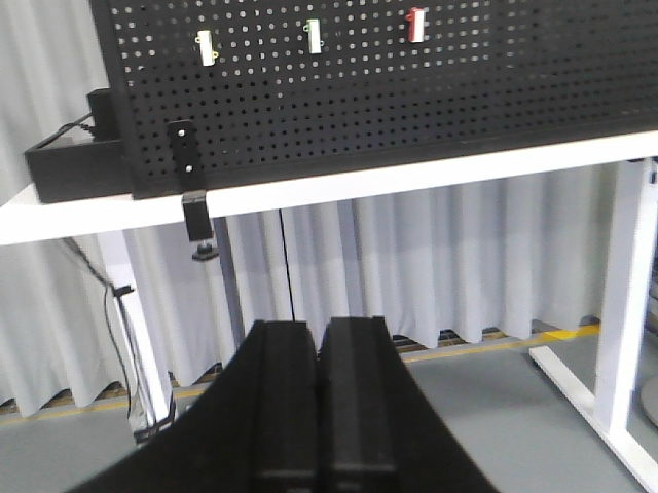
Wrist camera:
In the real scene, point x=484, y=364 and point x=482, y=378 are separated by 2.8 in, point to point.
In the depth comparison of point x=484, y=364 and point x=194, y=429, the closer one is point x=194, y=429.
The distance between the lens and point x=355, y=346 is 3.8 in.
The z-distance from the camera to point x=602, y=53 is 27.3 in.
Going straight from point x=602, y=53 to point x=194, y=429 covers 30.9 in.
Seen from the camera, of point x=101, y=303 and point x=387, y=464 the further one is point x=101, y=303.
